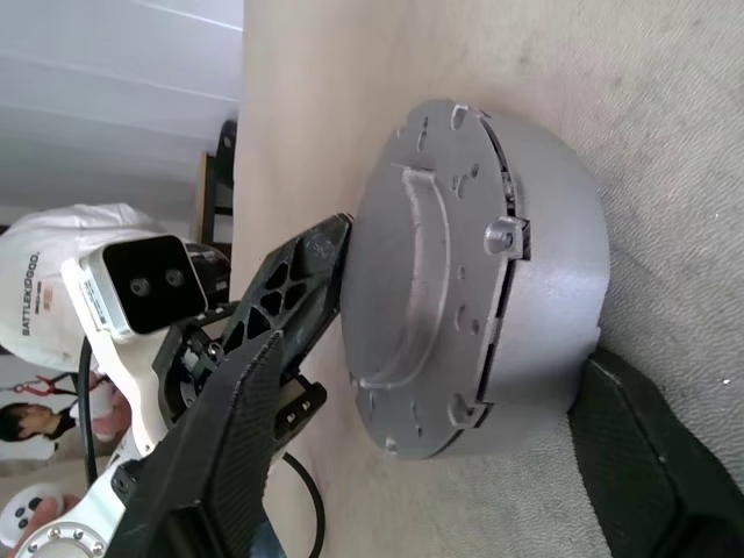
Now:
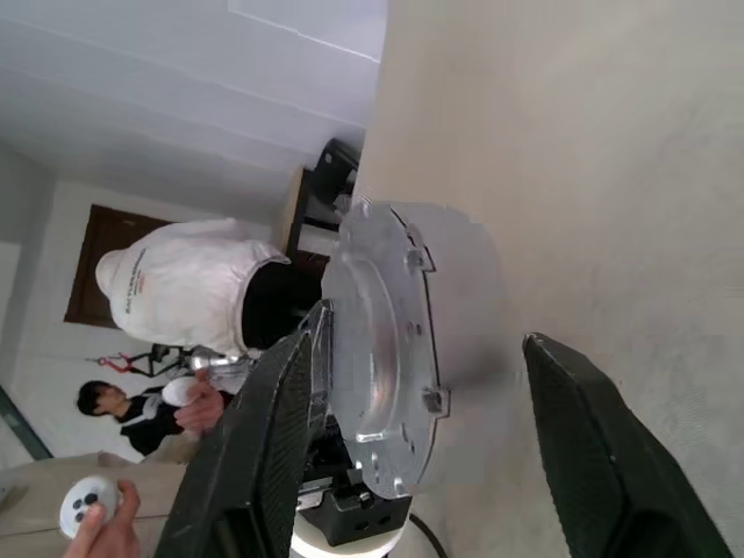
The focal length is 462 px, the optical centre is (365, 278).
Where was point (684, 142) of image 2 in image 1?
[399, 31]
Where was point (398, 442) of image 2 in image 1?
moved
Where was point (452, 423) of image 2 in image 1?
moved
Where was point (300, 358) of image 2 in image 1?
on the gripper
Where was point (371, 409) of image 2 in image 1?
moved
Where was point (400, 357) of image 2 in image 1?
moved
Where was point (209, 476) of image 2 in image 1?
on the gripper
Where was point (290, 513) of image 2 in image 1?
on the gripper
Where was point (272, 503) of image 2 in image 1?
on the gripper
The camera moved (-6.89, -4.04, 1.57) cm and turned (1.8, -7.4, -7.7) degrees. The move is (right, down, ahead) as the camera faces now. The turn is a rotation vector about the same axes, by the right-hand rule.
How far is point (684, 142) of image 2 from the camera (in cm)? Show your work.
Match in image 1: (399, 31)
Lens distortion: small
With the camera's turn undone = (399, 31) rotated by (-1.8, 7.4, 7.7) degrees = (491, 55)
Shift in x = 491 - 684 = -193 px
Pixels from centre = 491 - 365 = 126 px
Depth = (focal length × move right - pixels from centre × move ahead) / shift = (462 × (-6.89) - 126 × 1.57) / (-193) = (-3183.18 - 197.82) / (-193) = -3381 / (-193) = 17.5 cm
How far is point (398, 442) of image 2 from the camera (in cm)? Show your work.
Match in image 1: it moved, so can't triangulate
Depth ≈ 10.8 cm
